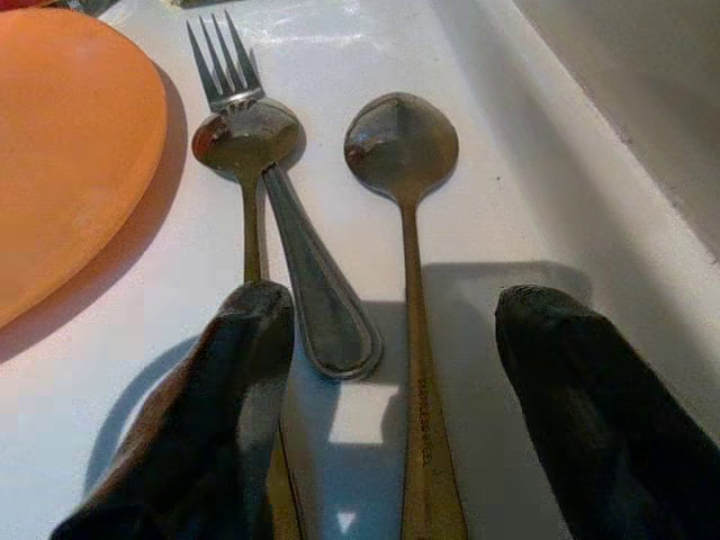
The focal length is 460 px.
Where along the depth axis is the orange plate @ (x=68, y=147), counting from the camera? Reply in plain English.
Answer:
The range from the camera to the orange plate @ (x=68, y=147) is 0.188 m.
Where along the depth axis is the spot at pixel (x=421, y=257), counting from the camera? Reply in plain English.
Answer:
The range from the camera to the spot at pixel (x=421, y=257) is 0.143 m.
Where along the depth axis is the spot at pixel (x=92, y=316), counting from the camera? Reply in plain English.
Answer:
The range from the camera to the spot at pixel (x=92, y=316) is 0.139 m.
